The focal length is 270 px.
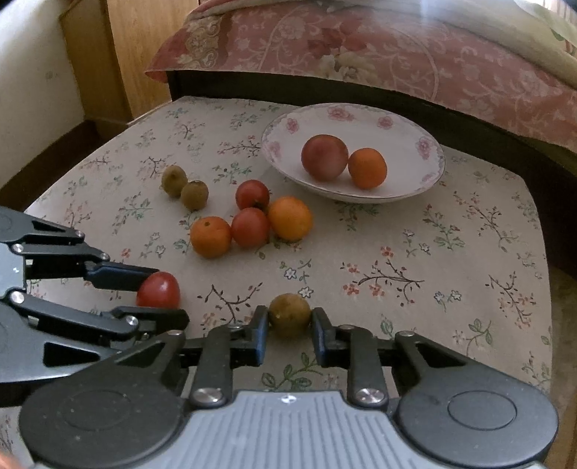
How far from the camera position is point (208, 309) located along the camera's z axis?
0.577ft

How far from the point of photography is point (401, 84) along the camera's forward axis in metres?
0.28

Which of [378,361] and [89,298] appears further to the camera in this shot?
[89,298]

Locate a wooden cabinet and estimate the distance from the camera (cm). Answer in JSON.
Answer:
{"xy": [129, 40], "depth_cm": 56.6}

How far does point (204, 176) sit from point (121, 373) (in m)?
0.24

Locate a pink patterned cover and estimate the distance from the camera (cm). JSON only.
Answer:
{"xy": [396, 48], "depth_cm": 26.5}

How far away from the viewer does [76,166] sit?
12.26 inches

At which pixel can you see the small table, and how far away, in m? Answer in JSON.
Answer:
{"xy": [470, 258], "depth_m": 0.191}

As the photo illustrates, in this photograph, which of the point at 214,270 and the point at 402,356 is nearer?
the point at 402,356

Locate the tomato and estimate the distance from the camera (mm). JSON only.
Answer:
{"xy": [158, 289], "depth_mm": 157}

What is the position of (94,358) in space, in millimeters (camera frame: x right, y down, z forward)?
(-80, 50, 85)

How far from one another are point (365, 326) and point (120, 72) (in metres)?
0.89

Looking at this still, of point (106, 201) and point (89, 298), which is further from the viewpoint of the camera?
point (106, 201)

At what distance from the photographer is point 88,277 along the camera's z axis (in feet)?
0.44

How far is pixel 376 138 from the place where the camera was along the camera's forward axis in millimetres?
297

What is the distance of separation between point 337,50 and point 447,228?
260mm

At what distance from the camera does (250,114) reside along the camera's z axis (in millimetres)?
373

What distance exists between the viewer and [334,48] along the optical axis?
11.73 inches

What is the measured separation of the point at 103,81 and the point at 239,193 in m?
0.87

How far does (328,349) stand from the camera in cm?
9.8

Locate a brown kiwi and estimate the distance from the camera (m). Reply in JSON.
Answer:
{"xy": [289, 313], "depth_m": 0.137}

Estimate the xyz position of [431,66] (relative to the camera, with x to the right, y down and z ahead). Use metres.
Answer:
(0.170, -0.204, 0.254)
